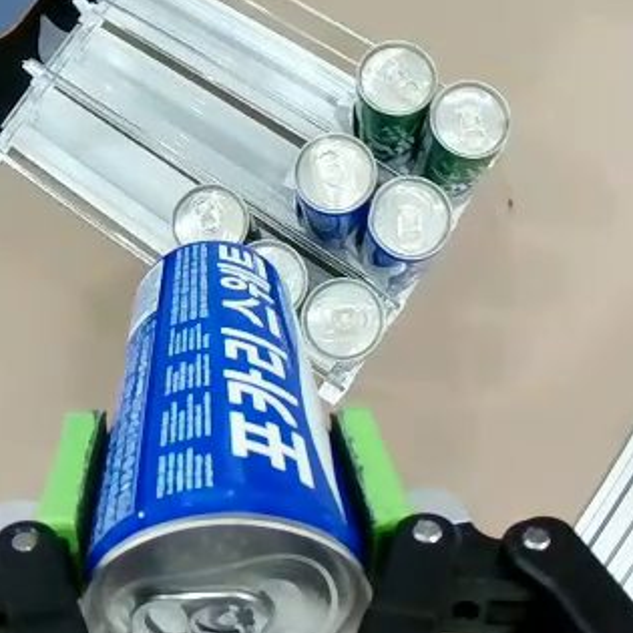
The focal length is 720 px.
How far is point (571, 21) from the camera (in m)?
0.579
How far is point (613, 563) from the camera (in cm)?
59.7
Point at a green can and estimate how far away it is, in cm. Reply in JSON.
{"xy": [396, 79], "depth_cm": 44.8}
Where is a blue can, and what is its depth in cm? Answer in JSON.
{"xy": [334, 175], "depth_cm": 44.0}
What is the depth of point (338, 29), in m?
0.609
